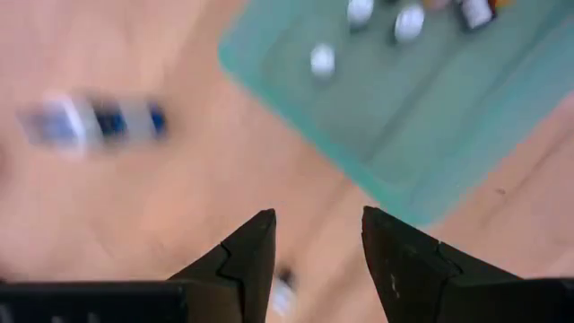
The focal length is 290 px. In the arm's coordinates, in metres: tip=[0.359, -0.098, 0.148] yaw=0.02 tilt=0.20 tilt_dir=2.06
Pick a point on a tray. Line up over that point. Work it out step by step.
Tray: at (430, 126)
Spot straight below the gripper: (317, 155)
Gap right in the image ≈ 0.098 m
Gap up in the image ≈ 0.028 m
Image right, in the arm's axes = (cos(yaw), sin(yaw)) = (cos(0.02), sin(0.02)) = (1.000, 0.020)
Image up, in the arm's axes = (-sin(yaw), cos(yaw)) = (-0.020, 1.000)
Move = gap right × image right + gap up × image up = 0.098 × (1.000, 0.020) + 0.028 × (-0.020, 1.000) = (0.097, 0.030) m
New position = tip + move = (0.359, -0.098) + (0.097, 0.030) = (0.456, -0.068) m
Length of the move = √(0.097² + 0.030²) = 0.102 m
Lined up already (within 0.02 m)? 0.102 ≥ 0.02, so no
